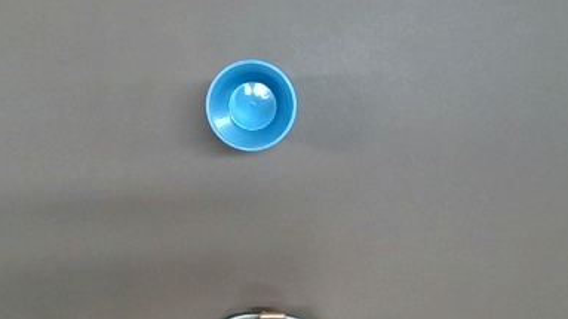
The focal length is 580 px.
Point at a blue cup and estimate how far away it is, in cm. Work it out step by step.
Position in the image: (249, 100)
Edge pixels: (206, 105), (297, 105)
Span in the image = 297 - 206 = 91 px
Actual span: about 9.5 cm
Distance from the camera = focal length * actual span / span in the image = 580 * 9.5 / 91 = 60.5 cm
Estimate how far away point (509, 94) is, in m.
0.625
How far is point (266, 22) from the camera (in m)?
0.620
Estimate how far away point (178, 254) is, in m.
0.653
